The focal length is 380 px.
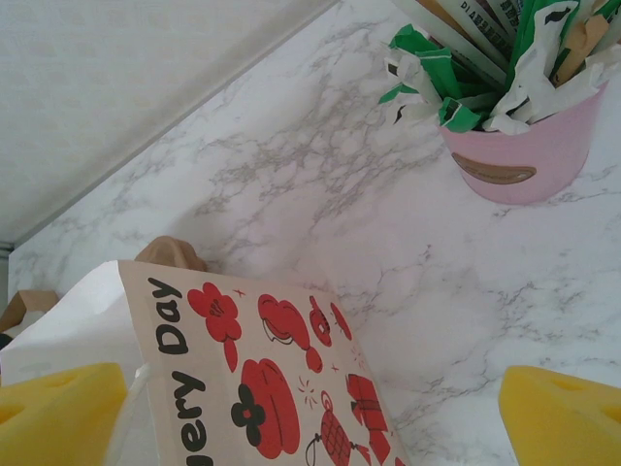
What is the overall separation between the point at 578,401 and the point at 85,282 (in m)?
0.215

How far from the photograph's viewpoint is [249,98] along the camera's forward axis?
0.540 metres

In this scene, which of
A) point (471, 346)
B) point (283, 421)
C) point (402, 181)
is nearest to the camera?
point (283, 421)

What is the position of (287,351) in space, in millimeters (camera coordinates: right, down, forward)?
(-16, 81, 266)

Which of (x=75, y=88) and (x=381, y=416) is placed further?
(x=75, y=88)

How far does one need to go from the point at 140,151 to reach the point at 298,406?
0.559 meters

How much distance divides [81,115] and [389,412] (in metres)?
0.592

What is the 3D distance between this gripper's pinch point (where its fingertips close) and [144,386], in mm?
103

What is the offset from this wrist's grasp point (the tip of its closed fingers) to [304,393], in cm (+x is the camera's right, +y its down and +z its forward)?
(-0.5, 7.0, 16.3)

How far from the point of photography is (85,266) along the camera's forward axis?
0.669 meters

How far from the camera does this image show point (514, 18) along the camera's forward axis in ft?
0.782

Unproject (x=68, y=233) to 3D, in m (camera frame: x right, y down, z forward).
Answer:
(-0.460, -0.005, 0.721)

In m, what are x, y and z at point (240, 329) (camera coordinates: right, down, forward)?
(-0.043, 0.058, 0.235)

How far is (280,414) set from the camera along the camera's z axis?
22.5cm

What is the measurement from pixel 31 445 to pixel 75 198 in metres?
0.793

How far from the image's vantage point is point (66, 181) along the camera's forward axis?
71.4 cm

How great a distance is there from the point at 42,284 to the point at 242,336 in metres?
0.694

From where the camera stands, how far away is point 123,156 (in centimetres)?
67.3

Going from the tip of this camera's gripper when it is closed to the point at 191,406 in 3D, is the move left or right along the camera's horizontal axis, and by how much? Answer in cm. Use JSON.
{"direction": "left", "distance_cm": 5.6}

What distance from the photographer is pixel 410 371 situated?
36.0 cm

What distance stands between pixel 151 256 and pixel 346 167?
267 millimetres

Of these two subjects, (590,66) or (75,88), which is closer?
(590,66)

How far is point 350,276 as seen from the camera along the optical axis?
1.344 feet

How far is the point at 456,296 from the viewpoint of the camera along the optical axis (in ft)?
1.155

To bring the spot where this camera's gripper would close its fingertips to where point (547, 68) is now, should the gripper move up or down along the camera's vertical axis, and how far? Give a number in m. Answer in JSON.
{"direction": "up", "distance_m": 0.114}

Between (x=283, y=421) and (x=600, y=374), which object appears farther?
(x=600, y=374)

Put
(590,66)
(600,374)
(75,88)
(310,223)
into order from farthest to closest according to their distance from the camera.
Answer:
(75,88)
(310,223)
(600,374)
(590,66)
